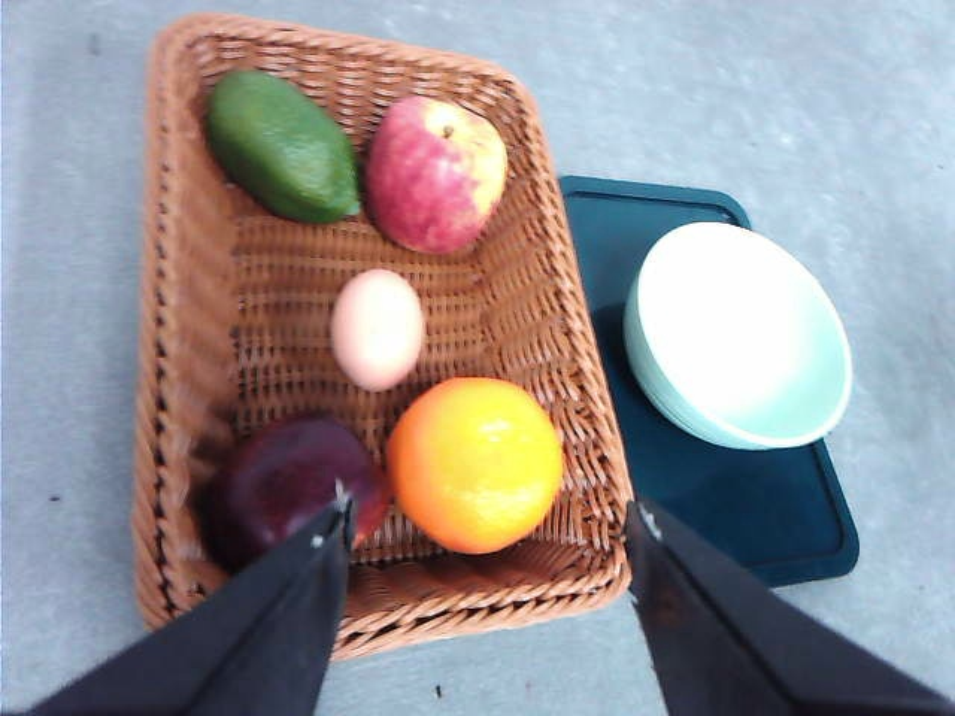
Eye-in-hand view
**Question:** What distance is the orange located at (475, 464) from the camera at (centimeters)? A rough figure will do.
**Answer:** 28 cm

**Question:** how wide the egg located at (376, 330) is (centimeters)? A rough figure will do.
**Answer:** 4 cm

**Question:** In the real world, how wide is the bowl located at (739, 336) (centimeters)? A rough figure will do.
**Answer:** 14 cm

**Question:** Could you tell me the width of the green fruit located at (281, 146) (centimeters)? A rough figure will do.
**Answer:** 6 cm

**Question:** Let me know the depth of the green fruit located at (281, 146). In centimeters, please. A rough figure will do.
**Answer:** 32 cm

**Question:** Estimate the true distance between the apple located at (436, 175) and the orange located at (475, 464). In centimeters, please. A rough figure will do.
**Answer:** 14 cm

